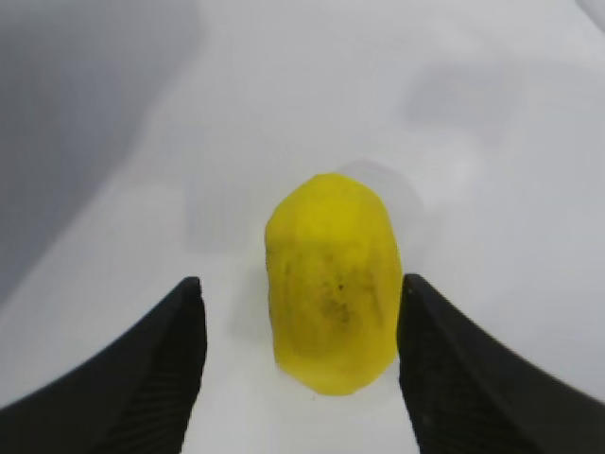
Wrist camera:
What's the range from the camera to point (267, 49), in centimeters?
21.2 centimeters.
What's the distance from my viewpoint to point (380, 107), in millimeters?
210 millimeters.
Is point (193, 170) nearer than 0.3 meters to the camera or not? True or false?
True.
